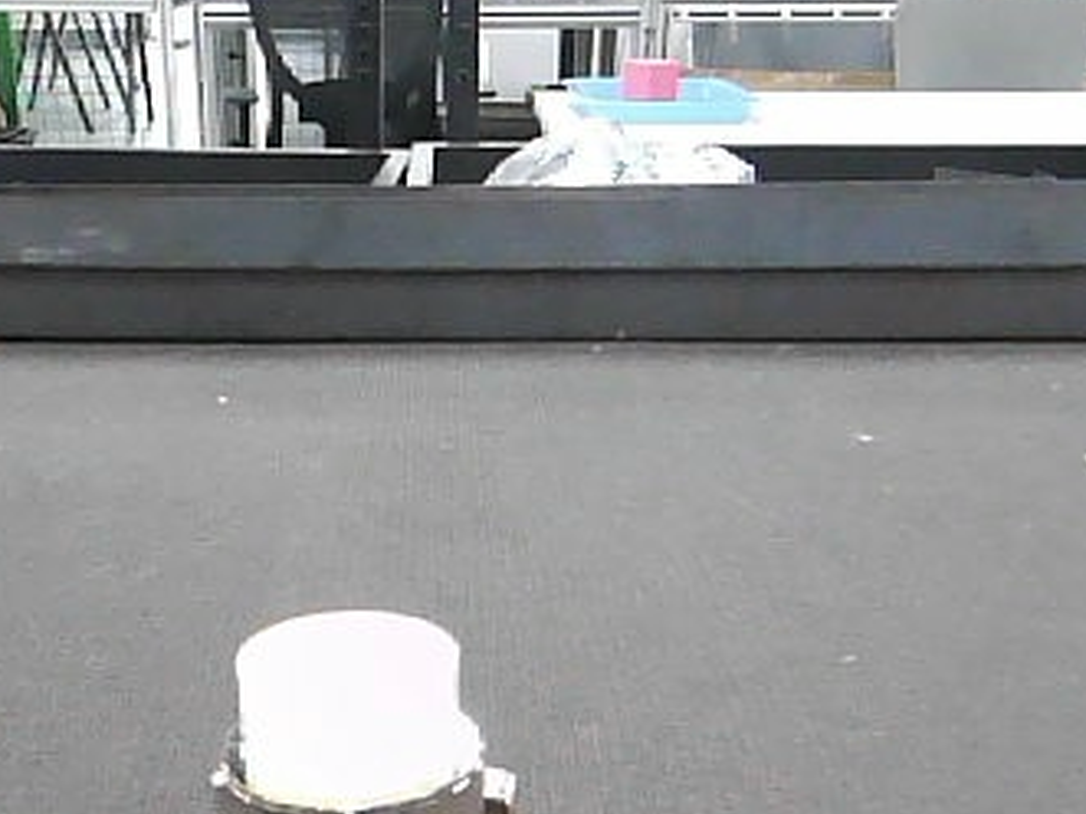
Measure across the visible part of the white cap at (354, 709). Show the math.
Real size ≈ 4.2 cm
Edge pixels: (242, 714), (458, 706)
Apparent size = sqrt((458 - 242)^2 + (714 - 706)^2) = 216 px
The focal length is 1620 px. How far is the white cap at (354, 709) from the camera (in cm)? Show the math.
Depth = focal length * real size / apparent size = 1620 * 4.2 / 216 = 31.5 cm
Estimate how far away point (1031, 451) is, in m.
0.70
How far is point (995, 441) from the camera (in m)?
0.71
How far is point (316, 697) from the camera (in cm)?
31.3
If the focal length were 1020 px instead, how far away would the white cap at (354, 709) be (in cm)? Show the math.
Depth = focal length * real size / apparent size = 1020 * 4.2 / 216 = 19.8 cm
